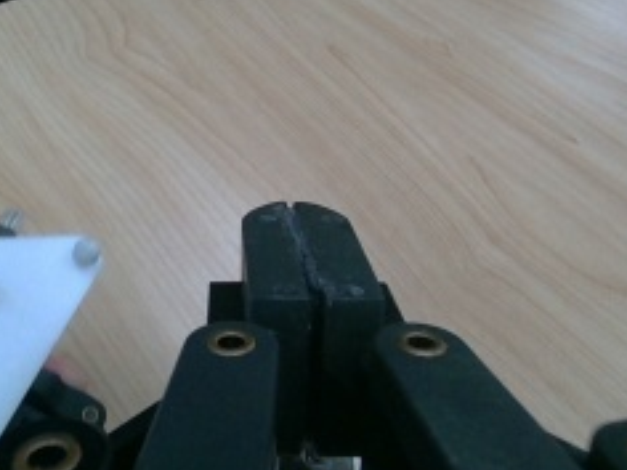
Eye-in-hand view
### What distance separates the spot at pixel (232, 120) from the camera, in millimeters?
319 millimeters

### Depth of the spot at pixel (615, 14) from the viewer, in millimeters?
406 millimeters

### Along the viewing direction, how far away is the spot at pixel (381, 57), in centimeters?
36.1 centimeters

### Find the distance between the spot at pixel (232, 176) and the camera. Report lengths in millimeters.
295 millimeters

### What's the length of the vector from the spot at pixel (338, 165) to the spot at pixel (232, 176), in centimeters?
5.6 centimeters

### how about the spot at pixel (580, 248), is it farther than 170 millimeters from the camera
yes

